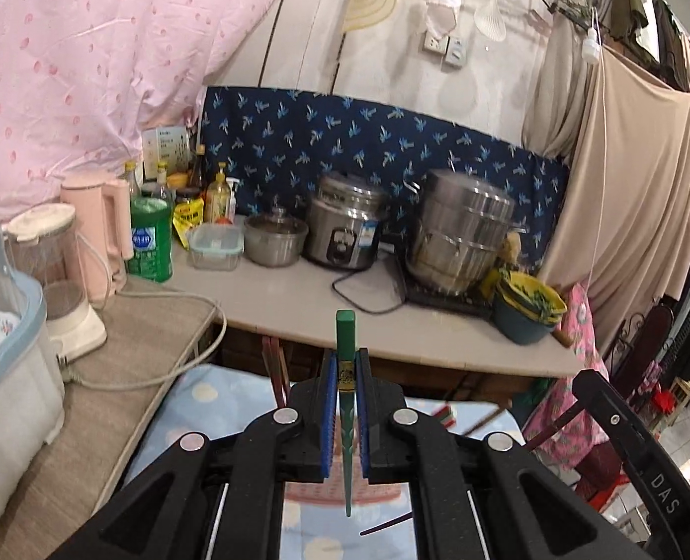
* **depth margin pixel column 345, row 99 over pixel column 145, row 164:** 13.3 cm
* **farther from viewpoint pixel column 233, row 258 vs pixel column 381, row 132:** pixel column 381, row 132
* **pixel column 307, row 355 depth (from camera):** 79.4 cm
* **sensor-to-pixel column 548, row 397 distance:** 83.2 cm
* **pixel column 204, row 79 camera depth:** 84.3 cm
